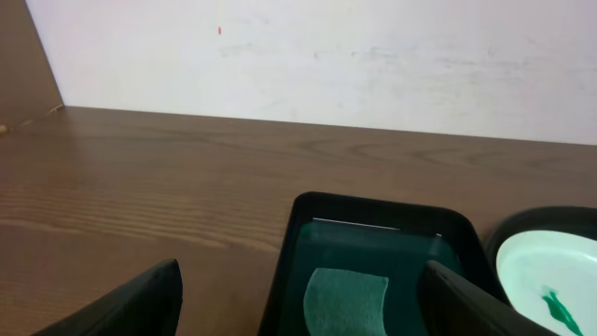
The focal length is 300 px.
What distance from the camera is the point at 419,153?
0.522 metres

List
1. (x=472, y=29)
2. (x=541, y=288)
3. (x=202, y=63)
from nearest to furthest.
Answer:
1. (x=541, y=288)
2. (x=472, y=29)
3. (x=202, y=63)

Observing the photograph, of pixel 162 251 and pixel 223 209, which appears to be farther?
pixel 223 209

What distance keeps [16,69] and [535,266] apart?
842mm

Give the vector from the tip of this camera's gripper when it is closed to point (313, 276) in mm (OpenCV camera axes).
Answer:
(12, 58, 161)

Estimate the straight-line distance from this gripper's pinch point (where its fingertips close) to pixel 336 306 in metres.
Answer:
0.159

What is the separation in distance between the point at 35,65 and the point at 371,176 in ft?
2.192

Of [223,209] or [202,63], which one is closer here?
[223,209]

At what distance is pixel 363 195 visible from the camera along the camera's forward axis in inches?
16.27

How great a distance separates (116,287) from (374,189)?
32.3cm

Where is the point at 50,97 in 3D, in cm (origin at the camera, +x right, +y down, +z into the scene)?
(-51.8, -14.7, 61.9)

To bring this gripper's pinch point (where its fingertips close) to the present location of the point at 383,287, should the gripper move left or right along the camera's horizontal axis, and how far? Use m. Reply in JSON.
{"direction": "right", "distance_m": 0.069}

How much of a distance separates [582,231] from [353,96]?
1.284 feet

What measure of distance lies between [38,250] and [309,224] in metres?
0.282

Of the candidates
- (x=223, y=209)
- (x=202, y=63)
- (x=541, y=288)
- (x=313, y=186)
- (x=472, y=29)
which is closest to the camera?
(x=541, y=288)

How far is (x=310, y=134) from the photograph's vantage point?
57.2 centimetres

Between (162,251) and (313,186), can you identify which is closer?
(162,251)

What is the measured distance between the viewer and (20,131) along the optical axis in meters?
0.538

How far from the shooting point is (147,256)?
30.7 centimetres

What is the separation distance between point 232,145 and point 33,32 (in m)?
0.454

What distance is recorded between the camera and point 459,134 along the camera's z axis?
23.64 inches

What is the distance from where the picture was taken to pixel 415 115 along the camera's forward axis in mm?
593

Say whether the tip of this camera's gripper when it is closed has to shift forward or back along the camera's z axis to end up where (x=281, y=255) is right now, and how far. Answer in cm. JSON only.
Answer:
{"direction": "forward", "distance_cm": 17.7}

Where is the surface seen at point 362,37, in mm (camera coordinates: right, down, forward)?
(108, -230, 531)

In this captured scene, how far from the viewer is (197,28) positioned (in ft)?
1.800

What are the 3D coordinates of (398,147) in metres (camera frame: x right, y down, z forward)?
(0.174, -0.038, 0.540)

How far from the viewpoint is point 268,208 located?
1.253 ft
